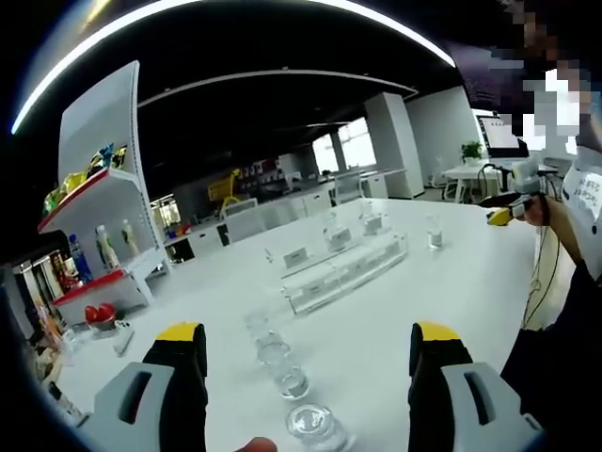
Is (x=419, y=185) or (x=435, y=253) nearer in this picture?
(x=435, y=253)

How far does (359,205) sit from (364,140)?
175.98 inches

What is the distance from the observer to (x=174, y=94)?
1983 millimetres

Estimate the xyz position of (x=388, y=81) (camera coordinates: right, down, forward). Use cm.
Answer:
(170.6, -309.3, 304.1)

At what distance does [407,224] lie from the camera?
696mm

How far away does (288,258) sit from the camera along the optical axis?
42.0 centimetres

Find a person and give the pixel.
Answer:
[574,236]

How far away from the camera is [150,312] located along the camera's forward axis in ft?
1.589

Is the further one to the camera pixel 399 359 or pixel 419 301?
pixel 419 301

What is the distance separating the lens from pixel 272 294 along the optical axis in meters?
0.487

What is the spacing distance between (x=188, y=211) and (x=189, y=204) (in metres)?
0.168

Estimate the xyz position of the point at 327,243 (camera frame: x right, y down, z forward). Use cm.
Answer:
(4.8, 3.2, 46.3)

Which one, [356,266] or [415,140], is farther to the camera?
[415,140]

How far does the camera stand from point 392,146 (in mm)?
3912

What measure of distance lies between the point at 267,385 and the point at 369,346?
16.7cm

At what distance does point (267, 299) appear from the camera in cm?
46.5

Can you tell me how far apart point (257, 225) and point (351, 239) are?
87.2 centimetres

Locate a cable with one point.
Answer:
[536,269]

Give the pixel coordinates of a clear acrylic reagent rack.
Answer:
(347, 267)

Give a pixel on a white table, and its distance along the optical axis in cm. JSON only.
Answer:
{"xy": [442, 301], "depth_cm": 28.7}

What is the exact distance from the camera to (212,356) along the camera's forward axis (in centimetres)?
29.4
